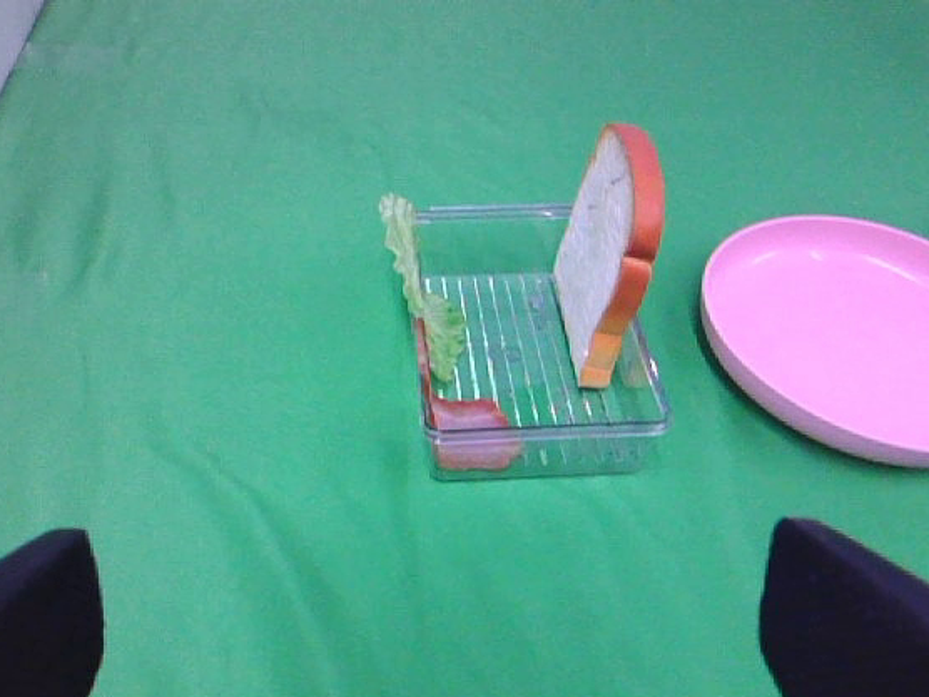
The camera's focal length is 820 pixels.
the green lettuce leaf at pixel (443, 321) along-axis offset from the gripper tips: 16 inches.
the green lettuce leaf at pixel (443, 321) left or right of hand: Right.
